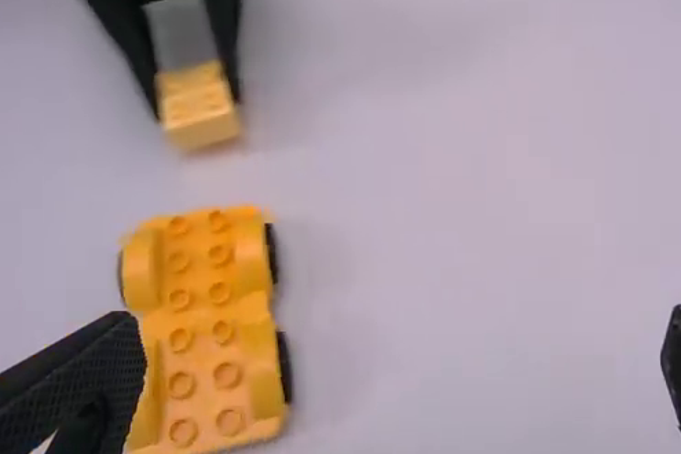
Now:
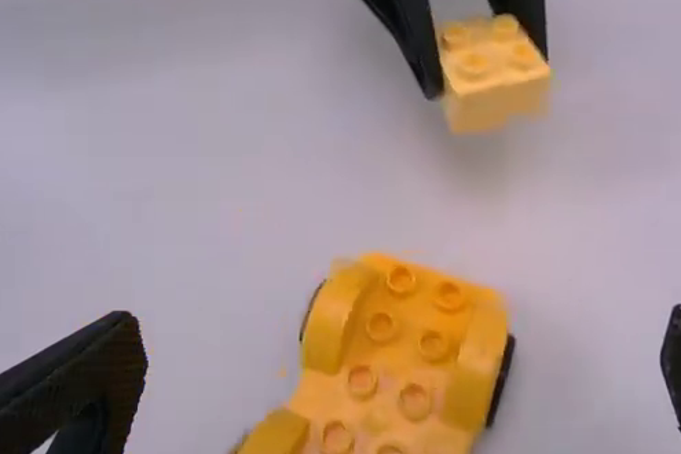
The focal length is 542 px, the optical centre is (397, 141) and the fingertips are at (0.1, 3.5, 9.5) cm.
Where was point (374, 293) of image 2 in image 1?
[169, 239]
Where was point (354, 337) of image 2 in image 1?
[163, 275]
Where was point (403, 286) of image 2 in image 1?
[182, 228]
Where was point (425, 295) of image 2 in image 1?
[200, 227]
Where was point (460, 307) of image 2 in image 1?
[227, 224]
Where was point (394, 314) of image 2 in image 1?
[183, 248]
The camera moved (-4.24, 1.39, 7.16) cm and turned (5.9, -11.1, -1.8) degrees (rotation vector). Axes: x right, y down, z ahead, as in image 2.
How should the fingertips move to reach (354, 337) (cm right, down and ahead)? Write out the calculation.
In image 1: (163, 275)
Lens distortion: small
Without the rotation = (163, 275) rotated by (-5.9, 11.1, 1.8) degrees = (270, 320)
Shift in x = 270 - 354 = -84 px
Pixels from centre = 270 - 397 = -127 px
Depth = (focal length * move right - pixels from centre * move ahead) / shift = (542 * (-4.24) - (-127) * 7.16) / (-84) = (-2298.08 - (-909.32)) / (-84) = -1388.76 / (-84) = 16.5 cm
Right of the camera = (x - centre x) * depth / focal length = (354 - 397) * 16.5 / 542 = -1.3 cm
Down from the camera = (y - centre y) * depth / focal length = (337 - 141) * 16.5 / 542 = 6.0 cm
From the fingertips = (right, down, depth) - fingertips = (-1.3, 6.0, 16.5) - (0.1, 3.5, 9.5) = (-1.4, 2.5, 7.0) cm
If I closed now, would that point be between the fingertips? no
